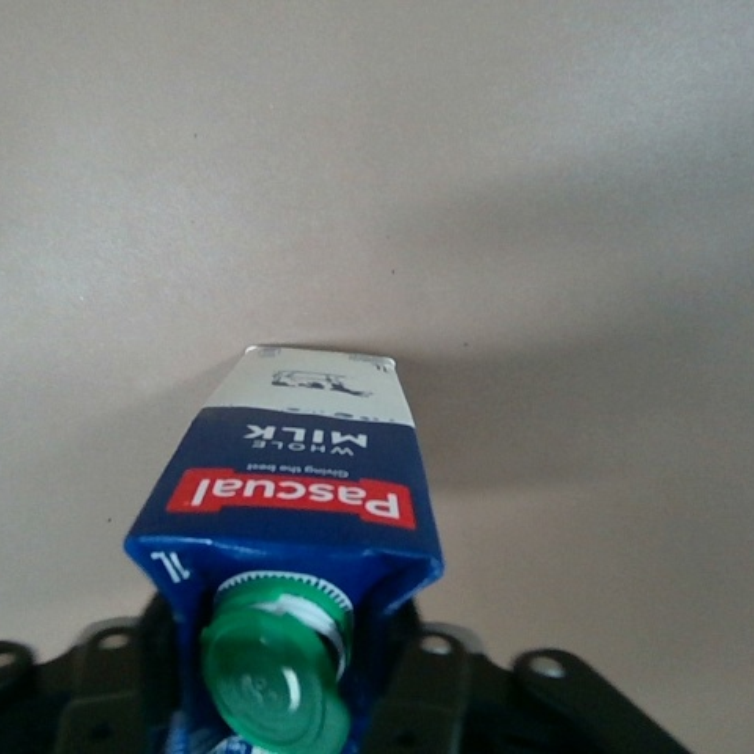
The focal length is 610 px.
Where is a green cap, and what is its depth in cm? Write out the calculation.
Position in the image: (275, 643)
Edge pixels: (203, 662), (344, 662)
Apparent span = 344 - 203 = 141 px
Real span ≈ 2.8 cm
Distance from the camera = focal length × real span / apparent span = 610 × 2.8 / 141 = 12.1 cm
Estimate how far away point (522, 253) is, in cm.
28.9
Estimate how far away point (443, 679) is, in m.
0.105
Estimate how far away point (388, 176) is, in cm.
28.4
